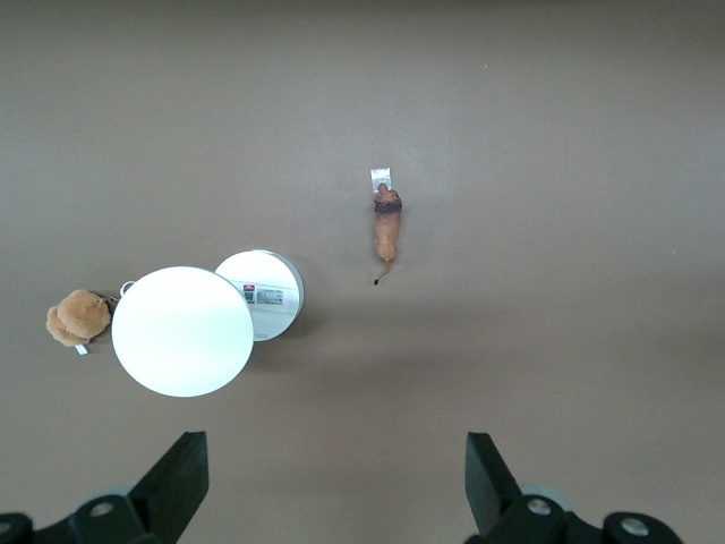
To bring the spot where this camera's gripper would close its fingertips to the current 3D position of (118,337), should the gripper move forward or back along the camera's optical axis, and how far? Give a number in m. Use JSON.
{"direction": "forward", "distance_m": 0.215}

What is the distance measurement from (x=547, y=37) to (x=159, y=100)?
503 millimetres

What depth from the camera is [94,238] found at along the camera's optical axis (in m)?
0.59

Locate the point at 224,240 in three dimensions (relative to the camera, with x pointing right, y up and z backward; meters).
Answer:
(-0.188, 0.048, -0.585)

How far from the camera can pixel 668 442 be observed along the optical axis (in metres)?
0.61

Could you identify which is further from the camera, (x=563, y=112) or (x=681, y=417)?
(x=681, y=417)

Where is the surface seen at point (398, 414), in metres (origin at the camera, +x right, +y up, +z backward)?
(0.045, -0.191, -0.609)

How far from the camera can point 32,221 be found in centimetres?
58.5

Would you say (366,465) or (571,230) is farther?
(366,465)

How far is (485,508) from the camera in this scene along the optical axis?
125mm

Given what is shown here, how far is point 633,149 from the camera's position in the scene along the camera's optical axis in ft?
1.85

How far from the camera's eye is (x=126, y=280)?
593mm

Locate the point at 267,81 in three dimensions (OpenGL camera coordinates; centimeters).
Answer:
(-12.6, 25.1, -56.0)

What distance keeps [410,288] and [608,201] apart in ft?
0.93

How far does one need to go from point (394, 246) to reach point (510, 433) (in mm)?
309

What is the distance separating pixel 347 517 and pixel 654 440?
1.465 ft

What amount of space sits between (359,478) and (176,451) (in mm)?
544

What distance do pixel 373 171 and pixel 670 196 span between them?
39.0 centimetres

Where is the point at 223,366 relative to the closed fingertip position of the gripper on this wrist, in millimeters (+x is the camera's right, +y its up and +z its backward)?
(-117, -18, -227)

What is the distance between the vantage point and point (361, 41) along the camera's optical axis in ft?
1.81

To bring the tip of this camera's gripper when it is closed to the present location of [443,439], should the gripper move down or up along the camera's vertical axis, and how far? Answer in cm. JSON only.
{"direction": "down", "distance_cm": 16.5}

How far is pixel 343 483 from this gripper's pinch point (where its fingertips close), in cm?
51.5

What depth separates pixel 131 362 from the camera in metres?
0.38

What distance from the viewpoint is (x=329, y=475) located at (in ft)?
2.04

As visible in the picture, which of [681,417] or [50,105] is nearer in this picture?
[50,105]
